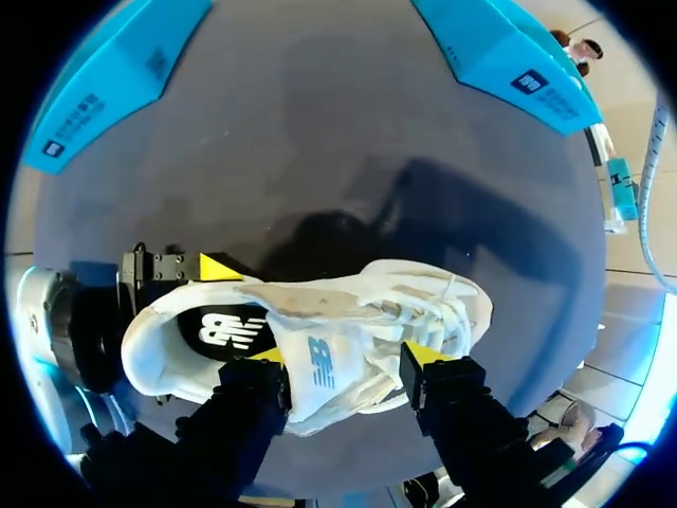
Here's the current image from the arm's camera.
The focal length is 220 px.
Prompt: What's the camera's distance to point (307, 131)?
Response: 18.7 centimetres

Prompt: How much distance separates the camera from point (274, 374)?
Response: 7.3 centimetres

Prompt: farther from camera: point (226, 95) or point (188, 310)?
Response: point (226, 95)

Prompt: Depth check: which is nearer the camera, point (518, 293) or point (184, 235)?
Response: point (184, 235)

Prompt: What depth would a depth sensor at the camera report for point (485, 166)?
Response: 22.7 centimetres

